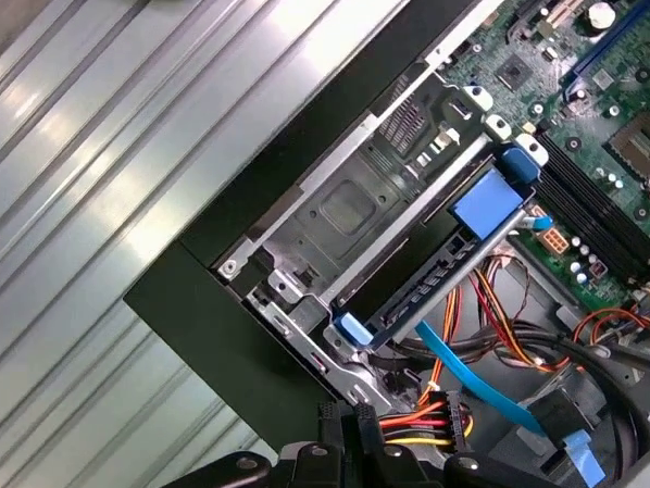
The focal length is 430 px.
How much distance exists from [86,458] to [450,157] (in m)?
0.37

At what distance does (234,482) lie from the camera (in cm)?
9.5

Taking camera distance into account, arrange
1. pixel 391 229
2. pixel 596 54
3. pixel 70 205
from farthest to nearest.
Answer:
pixel 70 205 > pixel 596 54 > pixel 391 229

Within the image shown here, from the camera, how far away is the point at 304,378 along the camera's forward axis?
0.18m

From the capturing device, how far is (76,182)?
0.36 metres

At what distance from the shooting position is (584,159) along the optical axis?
33.1 cm

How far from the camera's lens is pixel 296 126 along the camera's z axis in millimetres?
179

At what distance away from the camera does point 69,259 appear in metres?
0.36

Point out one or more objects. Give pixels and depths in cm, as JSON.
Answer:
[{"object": "metal drive cage", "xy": [345, 208], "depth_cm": 34.8}]

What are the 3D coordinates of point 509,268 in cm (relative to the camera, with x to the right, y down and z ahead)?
(14.7, 2.0, 34.1)

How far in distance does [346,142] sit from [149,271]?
0.326 feet

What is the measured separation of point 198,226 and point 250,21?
251mm

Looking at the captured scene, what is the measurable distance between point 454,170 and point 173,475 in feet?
1.10

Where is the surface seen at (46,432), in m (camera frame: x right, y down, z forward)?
(-0.237, 0.160, 0.355)

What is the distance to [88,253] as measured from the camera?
0.36 metres

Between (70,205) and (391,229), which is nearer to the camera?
(391,229)

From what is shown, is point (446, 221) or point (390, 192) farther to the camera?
point (390, 192)

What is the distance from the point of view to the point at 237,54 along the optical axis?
357 millimetres
